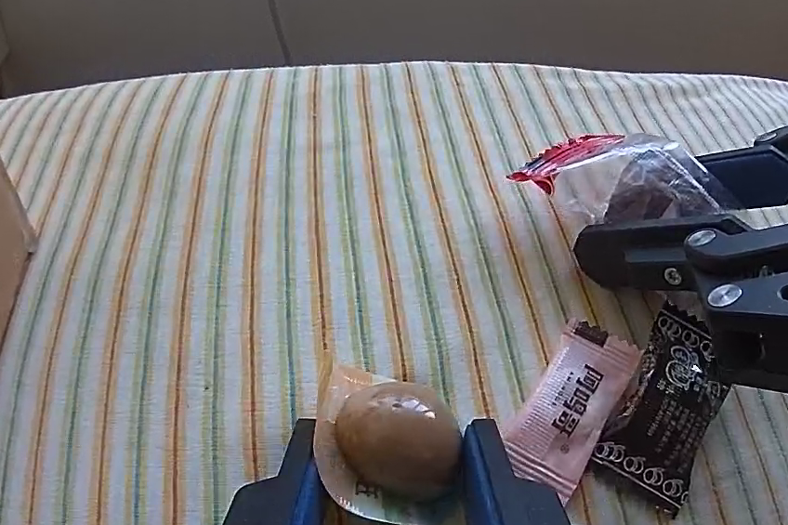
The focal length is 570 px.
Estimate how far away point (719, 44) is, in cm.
60.9
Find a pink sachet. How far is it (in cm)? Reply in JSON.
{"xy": [575, 407], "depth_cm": 13.3}
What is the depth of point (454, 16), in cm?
54.4
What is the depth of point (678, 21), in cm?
57.9
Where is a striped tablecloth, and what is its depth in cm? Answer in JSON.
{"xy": [241, 230], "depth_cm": 16.3}
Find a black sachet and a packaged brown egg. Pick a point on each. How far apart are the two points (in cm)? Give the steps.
Black sachet: at (663, 426), depth ≈ 12.3 cm
Packaged brown egg: at (399, 439), depth ≈ 10.8 cm
Offset across the image ≈ 6.3 cm
Depth offset = 12.3 - 10.8 = 1.5 cm
Distance = sqrt(offset across the image^2 + depth offset^2) = sqrt(6.3^2 + 1.5^2) = 6.5 cm
